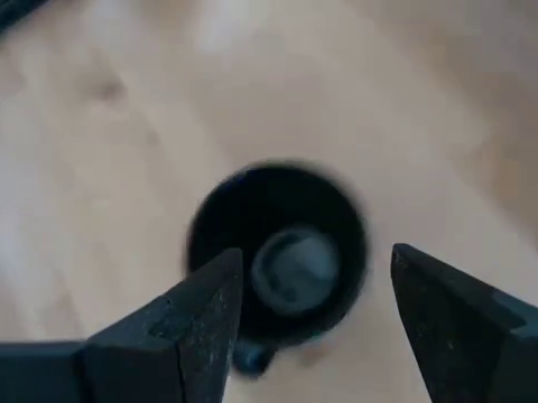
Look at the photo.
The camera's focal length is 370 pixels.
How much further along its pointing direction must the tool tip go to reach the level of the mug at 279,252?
6.5 in
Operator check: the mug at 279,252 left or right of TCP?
Left
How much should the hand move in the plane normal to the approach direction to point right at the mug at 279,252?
Left: 0.5 in, then down: 3.4 in
